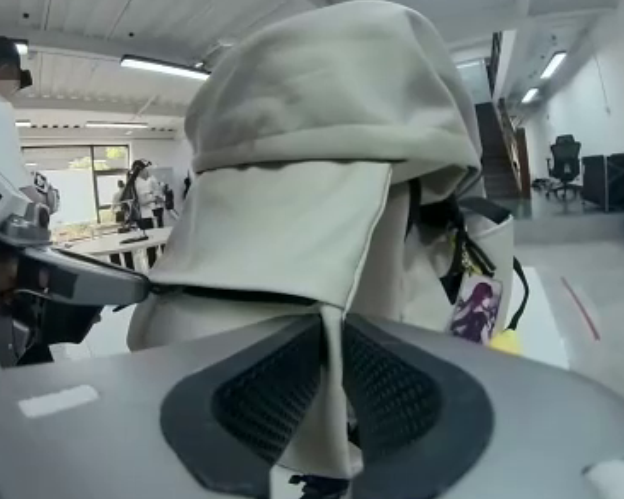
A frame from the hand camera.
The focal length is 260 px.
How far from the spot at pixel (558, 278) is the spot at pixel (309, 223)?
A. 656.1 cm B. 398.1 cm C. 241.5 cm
C
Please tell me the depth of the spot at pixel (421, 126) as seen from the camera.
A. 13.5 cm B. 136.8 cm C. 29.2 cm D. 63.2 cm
A
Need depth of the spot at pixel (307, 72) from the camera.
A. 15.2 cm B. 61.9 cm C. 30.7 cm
A
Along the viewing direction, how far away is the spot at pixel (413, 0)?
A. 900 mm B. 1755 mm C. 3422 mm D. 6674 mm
B
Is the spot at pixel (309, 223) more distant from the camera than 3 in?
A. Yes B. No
A
